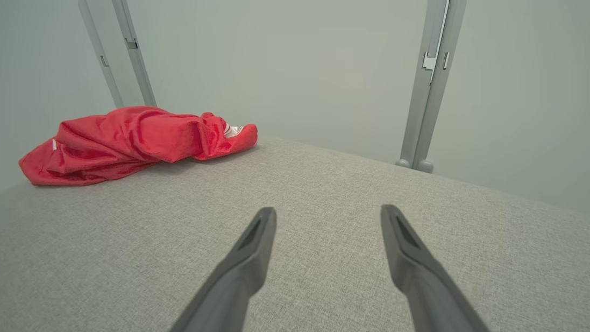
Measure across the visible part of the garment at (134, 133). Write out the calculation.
Real size: about 9.8 cm
Edge pixels: (129, 106), (142, 169)
Apparent size = sqrt((142 - 129)^2 + (169 - 106)^2) = 64 px
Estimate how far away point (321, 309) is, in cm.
19.7
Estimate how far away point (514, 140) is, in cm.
57.3
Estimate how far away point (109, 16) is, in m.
0.78
